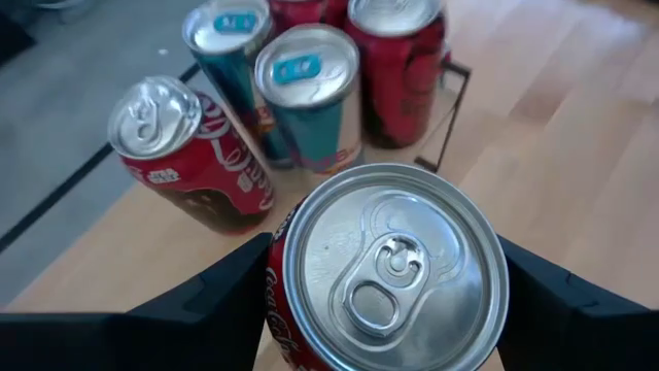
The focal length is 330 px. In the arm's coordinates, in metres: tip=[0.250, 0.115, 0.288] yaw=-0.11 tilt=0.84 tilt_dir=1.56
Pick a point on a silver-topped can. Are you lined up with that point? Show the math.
Silver-topped can: pixel (307, 63)
Spot straight below the gripper: (363, 247)
Gap right in the image ≈ -0.024 m
Gap up in the image ≈ 0.100 m
Image right, in the arm's axes = (cos(yaw), sin(yaw)) = (cos(-0.11), sin(-0.11)) = (0.994, -0.110)
Image up, in the arm's axes = (-sin(yaw), cos(yaw)) = (0.110, 0.994)
Move = gap right × image right + gap up × image up = -0.024 × (0.994, -0.110) + 0.100 × (0.110, 0.994) = (-0.013, 0.102) m
New position = tip + move = (0.250, 0.115) + (-0.013, 0.102) = (0.237, 0.217) m
Length of the move = √((-0.013)² + 0.102²) = 0.103 m
Lined up (within 0.02 m)? 0.103 ≥ 0.02, so no
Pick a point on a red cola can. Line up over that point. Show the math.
Red cola can: pixel (396, 27)
Spot straight below the gripper: (363, 247)
Gap right in the image ≈ 0.024 m
Gap up in the image ≈ 0.134 m
Image right, in the arm's axes = (cos(yaw), sin(yaw)) = (cos(-0.11), sin(-0.11)) = (0.994, -0.110)
Image up, in the arm's axes = (-sin(yaw), cos(yaw)) = (0.110, 0.994)
Move = gap right × image right + gap up × image up = 0.024 × (0.994, -0.110) + 0.134 × (0.110, 0.994) = (0.039, 0.131) m
New position = tip + move = (0.250, 0.115) + (0.039, 0.131) = (0.289, 0.246) m
Length of the move = √(0.039² + 0.131²) = 0.137 m
Lined up before moving (within 0.02 m)? 0.137 ≥ 0.02, so no
